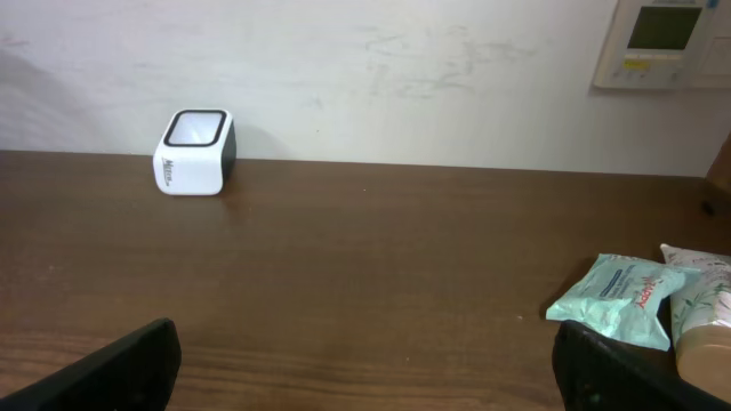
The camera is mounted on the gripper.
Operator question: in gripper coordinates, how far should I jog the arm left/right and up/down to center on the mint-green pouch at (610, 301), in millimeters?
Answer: It's 204 millimeters to the right and 128 millimeters down in the gripper's frame.
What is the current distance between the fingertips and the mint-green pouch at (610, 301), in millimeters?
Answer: Looks like 296 millimeters.
